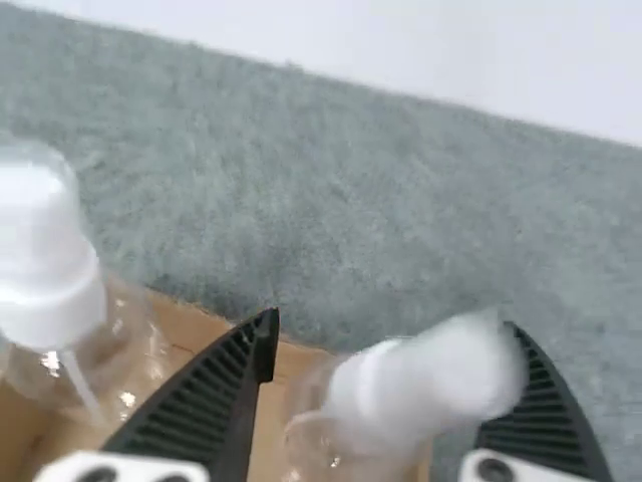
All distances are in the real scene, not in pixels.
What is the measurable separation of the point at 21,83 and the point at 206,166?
0.159m

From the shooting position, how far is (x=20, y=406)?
20.2 centimetres

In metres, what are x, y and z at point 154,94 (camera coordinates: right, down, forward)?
(-0.130, -0.109, 0.337)

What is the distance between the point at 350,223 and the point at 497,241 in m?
0.100

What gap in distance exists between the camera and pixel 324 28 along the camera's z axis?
1.218ft

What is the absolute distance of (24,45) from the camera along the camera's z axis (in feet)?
1.169

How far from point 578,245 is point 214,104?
0.279m

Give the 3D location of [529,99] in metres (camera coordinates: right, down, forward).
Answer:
(0.167, -0.119, 0.380)

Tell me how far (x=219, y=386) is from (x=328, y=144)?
255 mm

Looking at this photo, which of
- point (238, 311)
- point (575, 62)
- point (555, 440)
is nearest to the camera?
point (555, 440)

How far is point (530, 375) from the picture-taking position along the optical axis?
0.101 m

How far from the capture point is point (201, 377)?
0.099 m

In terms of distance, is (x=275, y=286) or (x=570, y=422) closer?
(x=570, y=422)

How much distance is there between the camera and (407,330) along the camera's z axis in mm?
273

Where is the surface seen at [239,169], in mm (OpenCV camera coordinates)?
(-62, -50, 310)

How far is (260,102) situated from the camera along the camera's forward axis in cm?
34.3

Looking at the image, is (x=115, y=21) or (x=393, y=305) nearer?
(x=393, y=305)

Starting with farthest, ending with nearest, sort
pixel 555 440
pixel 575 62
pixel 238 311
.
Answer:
pixel 575 62
pixel 238 311
pixel 555 440

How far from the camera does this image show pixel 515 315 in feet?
0.939

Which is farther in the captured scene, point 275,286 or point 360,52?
point 360,52

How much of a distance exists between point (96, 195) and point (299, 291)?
0.147m

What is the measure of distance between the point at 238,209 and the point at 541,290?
20.4cm

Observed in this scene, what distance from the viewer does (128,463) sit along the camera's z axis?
0.073 m
